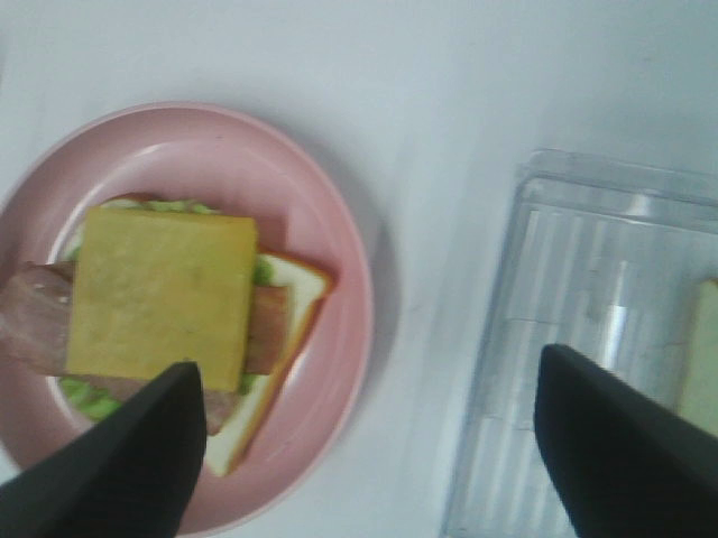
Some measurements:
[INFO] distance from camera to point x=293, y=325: 269 millimeters.
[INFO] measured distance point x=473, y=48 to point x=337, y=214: 108 millimeters.
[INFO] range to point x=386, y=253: 288 millimeters.
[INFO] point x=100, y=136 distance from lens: 282 millimeters.
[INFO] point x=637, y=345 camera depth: 271 millimeters.
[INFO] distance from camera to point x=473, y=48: 281 millimeters.
